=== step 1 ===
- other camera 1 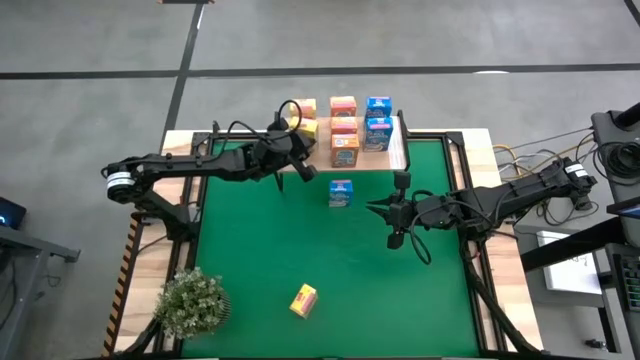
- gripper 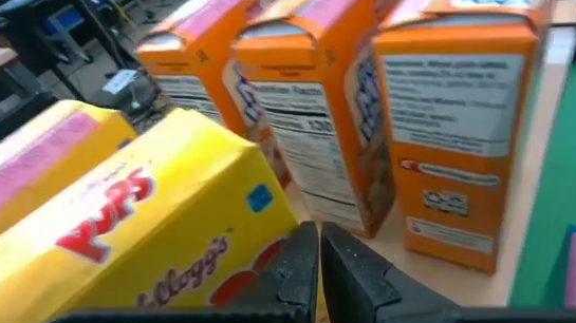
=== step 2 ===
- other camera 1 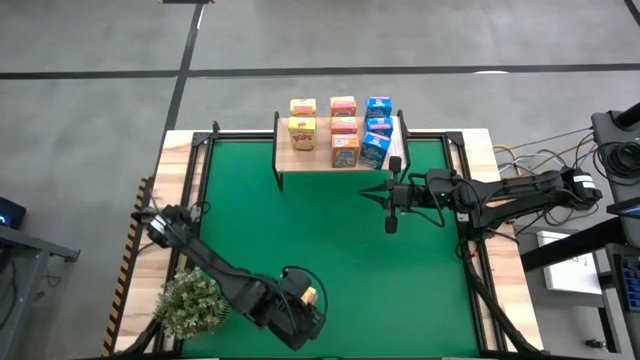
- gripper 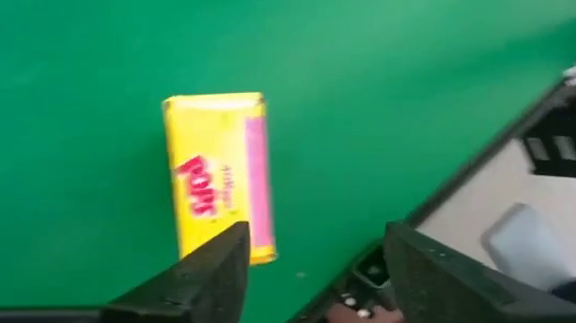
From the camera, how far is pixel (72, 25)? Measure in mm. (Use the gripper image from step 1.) 3472 mm
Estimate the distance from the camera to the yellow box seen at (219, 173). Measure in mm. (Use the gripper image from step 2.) 137 mm
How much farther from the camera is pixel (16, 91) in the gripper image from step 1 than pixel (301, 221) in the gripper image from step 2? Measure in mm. 2001 mm
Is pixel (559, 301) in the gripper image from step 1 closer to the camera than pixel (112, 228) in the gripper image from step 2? Yep
